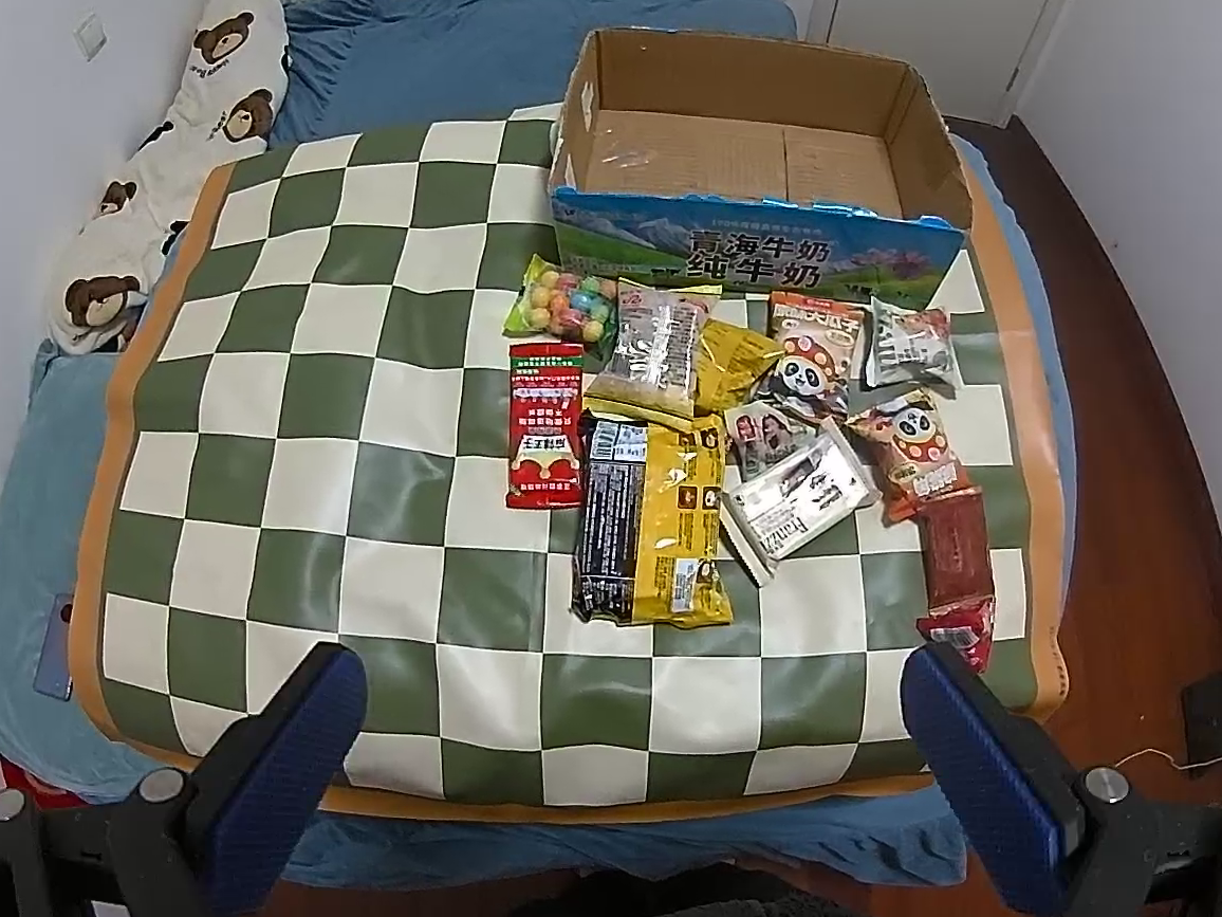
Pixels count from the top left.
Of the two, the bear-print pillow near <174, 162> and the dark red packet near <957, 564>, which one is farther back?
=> bear-print pillow
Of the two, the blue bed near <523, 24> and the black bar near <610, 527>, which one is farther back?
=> blue bed
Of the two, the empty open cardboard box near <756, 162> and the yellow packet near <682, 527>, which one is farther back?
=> empty open cardboard box
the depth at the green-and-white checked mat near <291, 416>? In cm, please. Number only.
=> 49.7
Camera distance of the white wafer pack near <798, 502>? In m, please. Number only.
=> 0.475
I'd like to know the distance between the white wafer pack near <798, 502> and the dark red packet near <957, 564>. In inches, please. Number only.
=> 5.5
